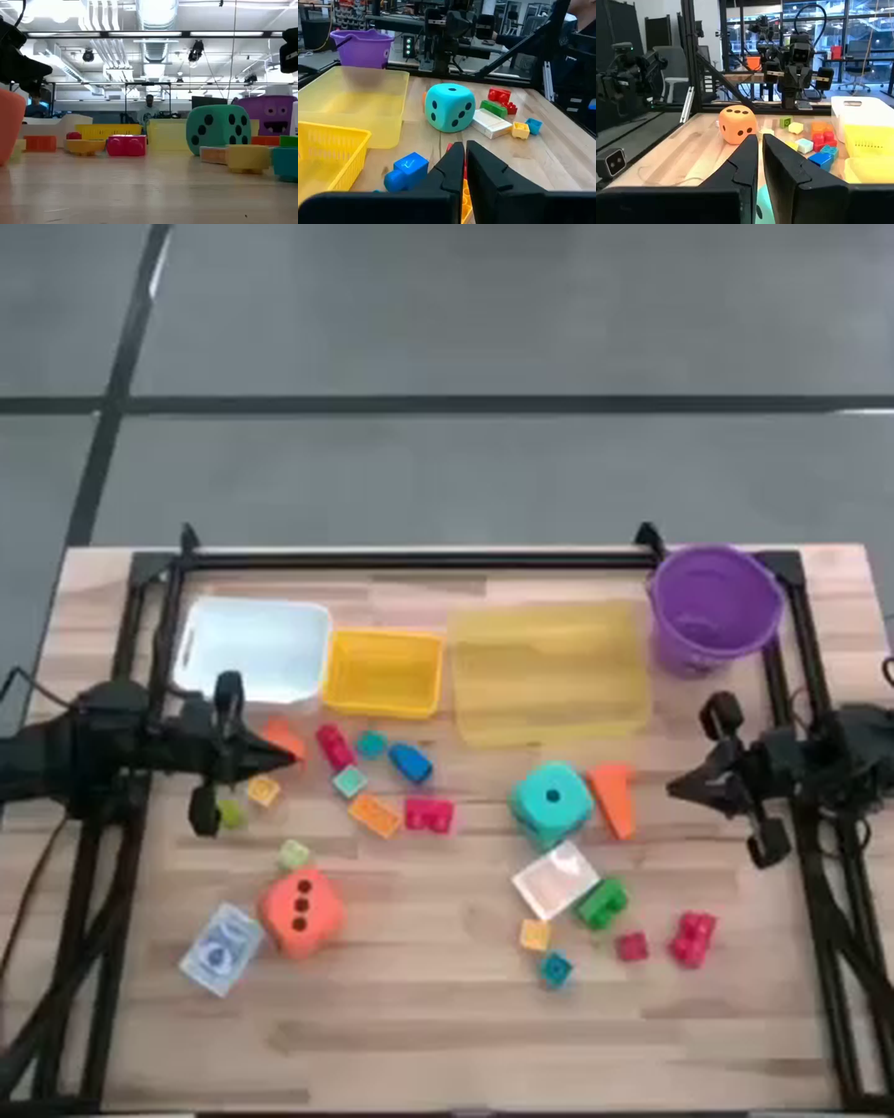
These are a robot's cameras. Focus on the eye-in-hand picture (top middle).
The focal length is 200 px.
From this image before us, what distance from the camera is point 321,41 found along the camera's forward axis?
4389mm

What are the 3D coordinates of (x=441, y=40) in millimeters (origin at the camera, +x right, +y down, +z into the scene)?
(-17, -235, 661)

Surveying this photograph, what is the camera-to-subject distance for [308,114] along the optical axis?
0.967ft

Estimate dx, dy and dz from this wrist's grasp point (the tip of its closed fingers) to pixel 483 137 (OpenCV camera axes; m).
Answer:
(0.066, 0.032, 0.308)

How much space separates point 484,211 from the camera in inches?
2.81

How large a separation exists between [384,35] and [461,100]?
1.284ft

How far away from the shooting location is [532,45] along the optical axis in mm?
728

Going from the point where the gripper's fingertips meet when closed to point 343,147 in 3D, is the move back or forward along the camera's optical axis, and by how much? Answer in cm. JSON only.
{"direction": "forward", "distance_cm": 18.1}

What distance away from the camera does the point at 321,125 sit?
0.928 feet

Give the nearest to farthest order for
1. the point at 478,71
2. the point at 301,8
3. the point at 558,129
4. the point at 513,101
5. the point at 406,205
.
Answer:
the point at 406,205 → the point at 558,129 → the point at 513,101 → the point at 478,71 → the point at 301,8

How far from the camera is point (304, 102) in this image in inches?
14.22

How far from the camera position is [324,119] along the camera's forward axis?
302 millimetres

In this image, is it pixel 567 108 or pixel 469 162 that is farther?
pixel 567 108

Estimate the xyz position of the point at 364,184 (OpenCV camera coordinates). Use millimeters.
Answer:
(-113, 99, 272)

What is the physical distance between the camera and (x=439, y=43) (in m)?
0.669

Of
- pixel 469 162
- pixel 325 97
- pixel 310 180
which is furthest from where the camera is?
pixel 325 97

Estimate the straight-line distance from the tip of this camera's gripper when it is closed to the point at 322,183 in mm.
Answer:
246

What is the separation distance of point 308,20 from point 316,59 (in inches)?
43.95

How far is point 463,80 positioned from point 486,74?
0.296ft

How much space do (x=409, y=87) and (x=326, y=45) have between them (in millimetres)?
4798

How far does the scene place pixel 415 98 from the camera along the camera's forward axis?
553 mm

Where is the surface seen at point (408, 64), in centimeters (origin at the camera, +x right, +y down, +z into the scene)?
(-15.3, -18.7, 79.2)

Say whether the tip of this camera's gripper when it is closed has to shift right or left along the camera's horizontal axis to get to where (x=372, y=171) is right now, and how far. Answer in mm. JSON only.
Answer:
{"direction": "left", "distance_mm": 120}

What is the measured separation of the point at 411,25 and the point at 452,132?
3.107 feet

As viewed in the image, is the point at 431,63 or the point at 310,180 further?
the point at 431,63

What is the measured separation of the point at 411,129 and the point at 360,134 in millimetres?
138
